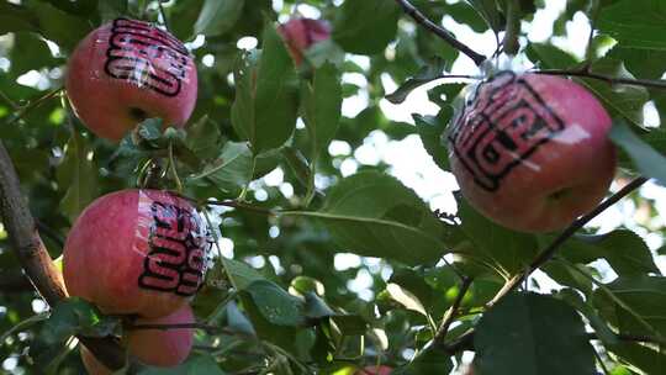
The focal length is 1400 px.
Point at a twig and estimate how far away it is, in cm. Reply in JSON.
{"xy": [542, 260], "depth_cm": 71.7}
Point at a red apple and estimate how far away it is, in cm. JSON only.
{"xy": [532, 151], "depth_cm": 63.9}
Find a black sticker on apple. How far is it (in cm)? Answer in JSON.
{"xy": [501, 128], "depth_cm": 65.0}
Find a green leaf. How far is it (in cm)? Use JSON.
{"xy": [381, 220], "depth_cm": 73.4}
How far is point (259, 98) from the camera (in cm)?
74.1
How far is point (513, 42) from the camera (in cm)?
70.8
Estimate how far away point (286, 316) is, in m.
0.70
